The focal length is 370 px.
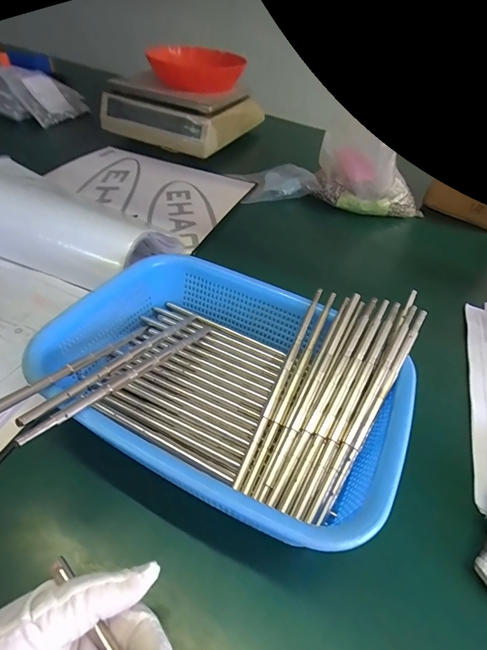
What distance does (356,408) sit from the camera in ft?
0.963

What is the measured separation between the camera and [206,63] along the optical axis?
81.1 centimetres

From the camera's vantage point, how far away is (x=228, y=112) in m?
0.760

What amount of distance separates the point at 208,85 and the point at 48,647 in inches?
37.85

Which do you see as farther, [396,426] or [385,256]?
[385,256]

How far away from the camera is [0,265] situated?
40.4cm

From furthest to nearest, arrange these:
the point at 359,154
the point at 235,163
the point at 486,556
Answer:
1. the point at 235,163
2. the point at 359,154
3. the point at 486,556

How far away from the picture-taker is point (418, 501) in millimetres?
300

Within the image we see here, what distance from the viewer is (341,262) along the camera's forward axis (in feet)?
2.356

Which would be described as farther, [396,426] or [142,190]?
[142,190]

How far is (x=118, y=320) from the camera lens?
1.236 ft

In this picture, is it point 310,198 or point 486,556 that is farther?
point 310,198

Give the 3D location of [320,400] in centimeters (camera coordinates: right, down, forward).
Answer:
(6.3, 6.2, 30.0)

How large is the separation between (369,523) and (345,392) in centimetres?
10.4

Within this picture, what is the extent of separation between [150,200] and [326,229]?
32.7cm

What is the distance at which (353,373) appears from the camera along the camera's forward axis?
30.9 cm

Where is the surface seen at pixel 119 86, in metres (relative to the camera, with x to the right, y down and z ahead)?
(-0.255, -0.490, 0.752)

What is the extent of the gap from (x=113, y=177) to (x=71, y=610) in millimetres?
665

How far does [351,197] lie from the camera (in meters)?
0.649

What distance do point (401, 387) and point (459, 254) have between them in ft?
1.684

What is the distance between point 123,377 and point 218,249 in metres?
0.348

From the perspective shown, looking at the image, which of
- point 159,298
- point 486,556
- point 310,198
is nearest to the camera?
point 486,556

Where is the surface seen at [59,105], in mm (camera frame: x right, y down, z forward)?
(-481, -573, 958)
